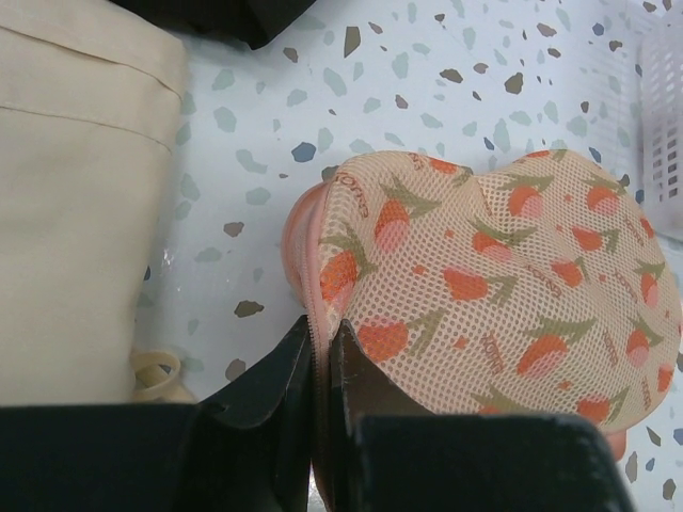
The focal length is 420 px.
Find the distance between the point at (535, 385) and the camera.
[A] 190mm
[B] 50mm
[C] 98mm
A
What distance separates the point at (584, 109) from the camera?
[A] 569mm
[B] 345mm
B
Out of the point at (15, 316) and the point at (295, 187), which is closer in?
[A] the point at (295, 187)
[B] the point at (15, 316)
B
